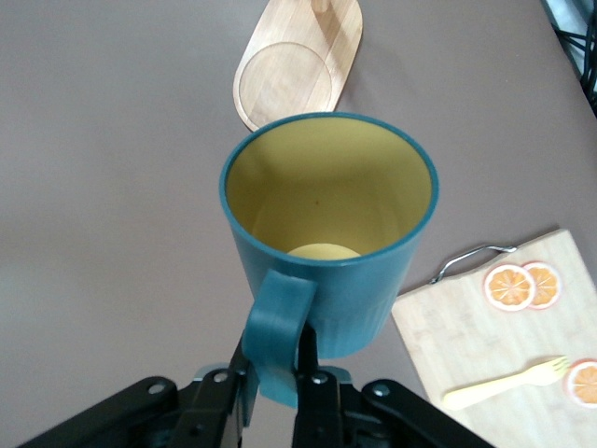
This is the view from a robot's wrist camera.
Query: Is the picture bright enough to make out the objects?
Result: Yes, the lighting is even and bright enough to see the objects clearly.
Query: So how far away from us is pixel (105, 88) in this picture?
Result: 49.4 cm
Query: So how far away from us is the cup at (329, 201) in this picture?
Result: 19.4 cm
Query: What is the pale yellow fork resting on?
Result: The board with orange slices on it.
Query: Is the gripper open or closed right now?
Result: It is mostly closed, with its fingers around the mug's handle.
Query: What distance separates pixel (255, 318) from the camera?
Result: 11.8 cm
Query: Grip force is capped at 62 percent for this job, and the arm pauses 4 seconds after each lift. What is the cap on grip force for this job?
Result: 62 percent
